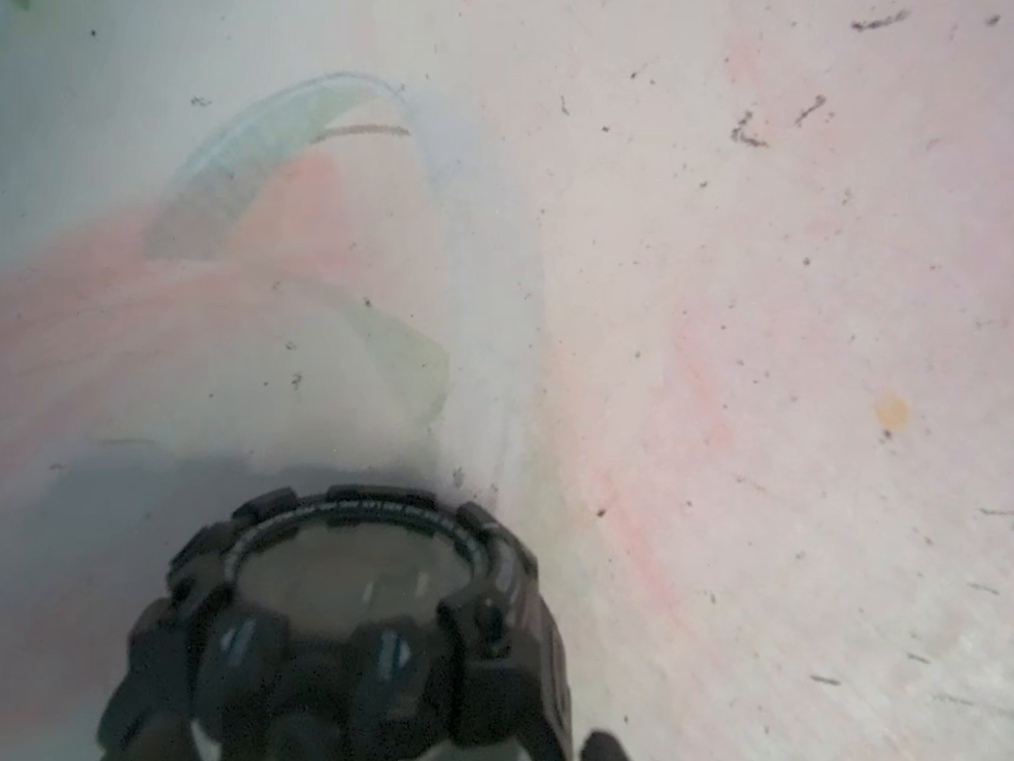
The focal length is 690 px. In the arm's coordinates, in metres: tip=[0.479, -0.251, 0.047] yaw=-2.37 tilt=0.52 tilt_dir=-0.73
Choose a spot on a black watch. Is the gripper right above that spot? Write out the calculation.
Black watch: at (341, 686)
Going straight down, the gripper lands at: (490, 657)
Offset right in the picture ~ -0.017 m
Offset up in the picture ~ 0.011 m (measured parallel to the ground, though from here the point appears below the landing spot)
Picture right, in the arm's axes = (cos(yaw), sin(yaw)) = (cos(-2.37), sin(-2.37)) = (-0.717, -0.697)
Picture up, in the arm's axes = (-sin(yaw), cos(yaw)) = (0.697, -0.717)
Move = offset right * picture right + offset up * picture up = -0.017 * (-0.717, -0.697) + 0.011 * (0.697, -0.717) = (0.020, 0.004) m
New position = tip + move = (0.479, -0.251) + (0.020, 0.004) = (0.499, -0.247) m
Distance to move = sqrt(0.020**2 + 0.004**2) = 0.02040 m
Lined up (within 0.02 m)? 0.02040 >= 0.02, so no
